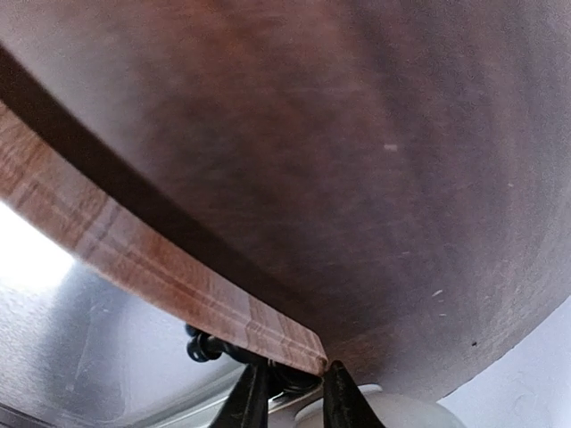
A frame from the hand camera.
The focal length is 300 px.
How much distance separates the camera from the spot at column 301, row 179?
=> ~6.2 centimeters
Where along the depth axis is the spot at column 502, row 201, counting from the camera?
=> ~8.5 centimeters
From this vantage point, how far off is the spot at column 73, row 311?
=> ~6.8 centimeters
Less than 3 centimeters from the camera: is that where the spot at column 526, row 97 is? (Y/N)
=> N
